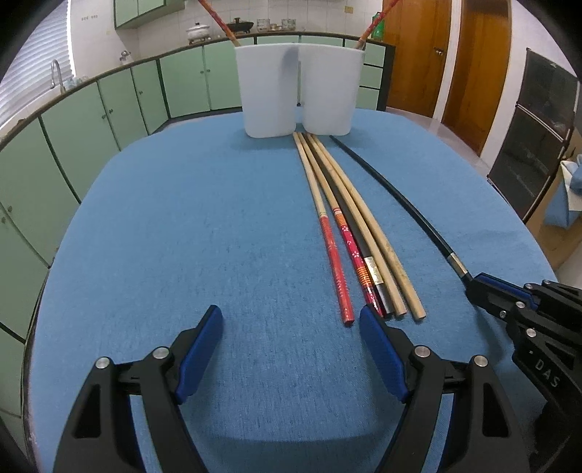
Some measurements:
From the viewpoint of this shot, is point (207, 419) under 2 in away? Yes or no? No.
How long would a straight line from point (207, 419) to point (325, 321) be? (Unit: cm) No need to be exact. 8 cm.
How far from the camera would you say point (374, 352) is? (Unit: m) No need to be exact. 0.09 m.
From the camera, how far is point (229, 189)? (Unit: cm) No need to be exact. 19 cm.
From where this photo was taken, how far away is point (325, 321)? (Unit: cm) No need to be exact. 12 cm.
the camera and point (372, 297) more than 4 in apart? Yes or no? Yes.
